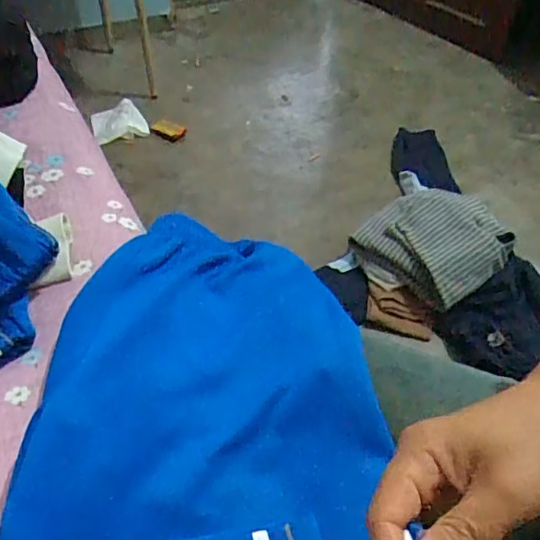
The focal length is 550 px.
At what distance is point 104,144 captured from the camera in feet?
5.096

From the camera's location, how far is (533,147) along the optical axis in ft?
5.539

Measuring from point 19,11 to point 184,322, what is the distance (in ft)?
2.216

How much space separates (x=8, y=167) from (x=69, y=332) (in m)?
0.218

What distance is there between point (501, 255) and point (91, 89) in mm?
1575

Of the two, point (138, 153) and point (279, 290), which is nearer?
point (279, 290)

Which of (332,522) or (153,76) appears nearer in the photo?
(332,522)

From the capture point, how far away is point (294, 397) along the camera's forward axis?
17.67 inches

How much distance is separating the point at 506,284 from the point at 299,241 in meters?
0.567

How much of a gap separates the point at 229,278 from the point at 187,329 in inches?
3.32

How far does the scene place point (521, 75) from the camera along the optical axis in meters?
1.838

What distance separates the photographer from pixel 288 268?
0.572 meters

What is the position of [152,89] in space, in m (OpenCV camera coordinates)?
(-0.434, -0.669, 2.028)

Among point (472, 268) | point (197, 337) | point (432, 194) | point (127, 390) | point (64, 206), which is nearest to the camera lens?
point (127, 390)

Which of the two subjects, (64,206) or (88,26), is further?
(88,26)

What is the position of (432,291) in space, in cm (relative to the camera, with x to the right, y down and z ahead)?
(35.1, 4.7, 117.8)

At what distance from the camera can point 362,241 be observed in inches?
49.77

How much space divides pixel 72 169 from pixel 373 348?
430 mm

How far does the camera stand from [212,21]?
2297mm

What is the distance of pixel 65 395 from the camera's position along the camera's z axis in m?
0.417

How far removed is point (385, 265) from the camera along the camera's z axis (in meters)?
1.223

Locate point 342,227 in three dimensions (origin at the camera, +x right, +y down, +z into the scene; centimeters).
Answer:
(20.8, -12.1, 156.5)

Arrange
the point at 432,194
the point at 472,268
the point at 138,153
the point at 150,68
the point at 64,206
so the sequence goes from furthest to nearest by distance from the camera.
the point at 150,68 > the point at 138,153 > the point at 432,194 > the point at 472,268 > the point at 64,206
